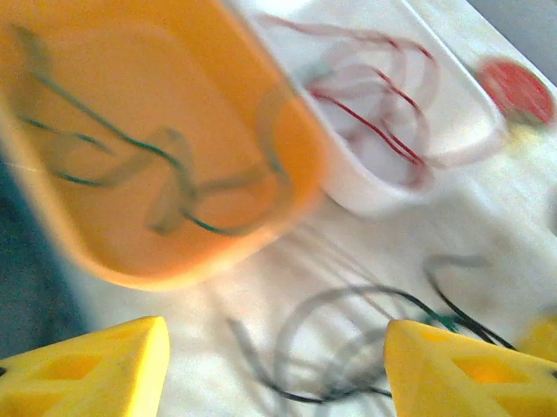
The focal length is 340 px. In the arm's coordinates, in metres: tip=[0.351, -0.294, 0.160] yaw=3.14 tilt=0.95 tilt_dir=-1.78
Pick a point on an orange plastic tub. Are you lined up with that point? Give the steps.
Orange plastic tub: at (169, 69)
Going straight down, the gripper lands at: (214, 361)
Error right in the image ≈ -0.058 m
Error up in the image ≈ 0.224 m
Image right, in the arm's axes = (cos(yaw), sin(yaw)) = (cos(3.14), sin(3.14)) = (-1.000, 0.002)
Image up, in the arm's axes = (-sin(yaw), cos(yaw)) = (-0.002, -1.000)
Move = error right × image right + error up × image up = -0.058 × (-1.000, 0.002) + 0.224 × (-0.002, -1.000) = (0.058, -0.224) m
Goal = tip + move = (0.351, -0.294) + (0.058, -0.224) = (0.409, -0.518) m
Length of the move = √(0.058² + (-0.224)²) = 0.231 m
Lined up (within 0.02 m)? 0.231 ≥ 0.02, so no
